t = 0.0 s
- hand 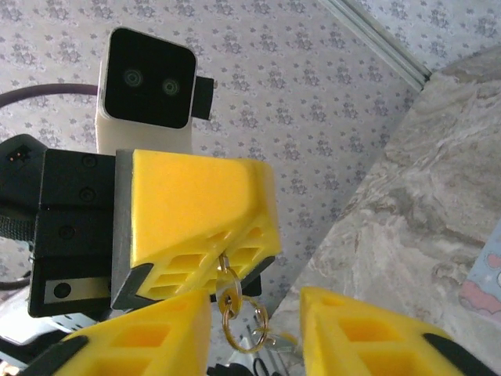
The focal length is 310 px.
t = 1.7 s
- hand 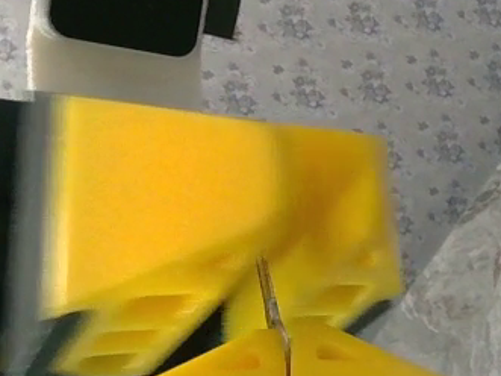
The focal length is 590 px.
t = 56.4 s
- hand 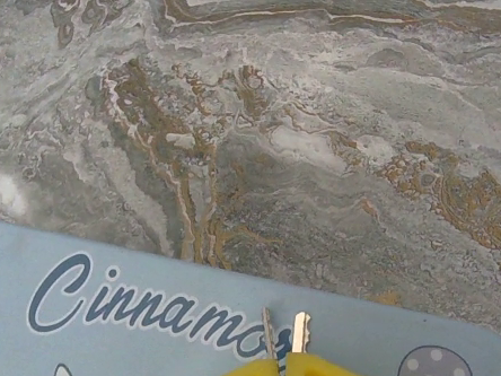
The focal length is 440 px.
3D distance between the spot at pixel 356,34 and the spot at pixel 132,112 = 120 mm.
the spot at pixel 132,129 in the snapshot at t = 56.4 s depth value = 232 mm.
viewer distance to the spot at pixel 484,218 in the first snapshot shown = 386 mm.
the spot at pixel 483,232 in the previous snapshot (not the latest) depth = 633 mm.
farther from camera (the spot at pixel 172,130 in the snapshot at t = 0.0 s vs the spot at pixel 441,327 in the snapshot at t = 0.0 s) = The spot at pixel 441,327 in the snapshot at t = 0.0 s.
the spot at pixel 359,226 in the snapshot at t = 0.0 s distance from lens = 606 mm.
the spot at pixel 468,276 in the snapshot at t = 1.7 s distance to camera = 613 mm.
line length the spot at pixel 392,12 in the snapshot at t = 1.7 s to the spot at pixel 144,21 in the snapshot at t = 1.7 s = 638 mm.
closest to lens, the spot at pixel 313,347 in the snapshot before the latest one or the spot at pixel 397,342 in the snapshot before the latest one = The spot at pixel 313,347 in the snapshot before the latest one.
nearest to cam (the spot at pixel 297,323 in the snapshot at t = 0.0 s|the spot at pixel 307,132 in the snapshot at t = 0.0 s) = The spot at pixel 297,323 in the snapshot at t = 0.0 s.
